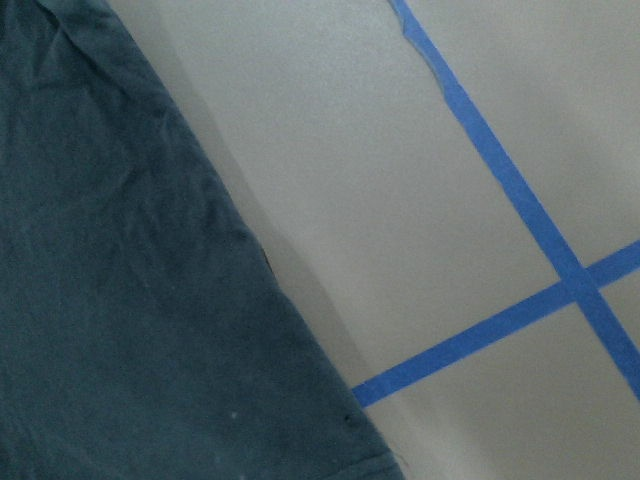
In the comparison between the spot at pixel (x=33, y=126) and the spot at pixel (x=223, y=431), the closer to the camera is the spot at pixel (x=223, y=431).
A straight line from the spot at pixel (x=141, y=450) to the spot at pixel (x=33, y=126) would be 20 cm long.
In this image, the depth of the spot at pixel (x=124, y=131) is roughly 26 cm.
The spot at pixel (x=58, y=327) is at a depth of 25 cm.
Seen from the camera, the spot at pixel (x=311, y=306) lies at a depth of 22 cm.
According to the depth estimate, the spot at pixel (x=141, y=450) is 23 cm from the camera.
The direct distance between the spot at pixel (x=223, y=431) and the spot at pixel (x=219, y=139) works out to 15 cm.
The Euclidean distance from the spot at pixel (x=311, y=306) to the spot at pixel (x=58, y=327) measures 14 cm.
